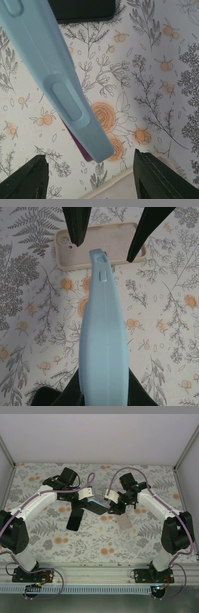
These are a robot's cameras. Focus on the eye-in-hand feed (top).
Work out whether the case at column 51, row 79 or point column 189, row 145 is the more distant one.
point column 189, row 145

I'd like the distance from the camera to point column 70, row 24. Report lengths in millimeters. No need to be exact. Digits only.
235

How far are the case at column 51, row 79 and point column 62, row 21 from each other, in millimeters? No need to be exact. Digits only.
201

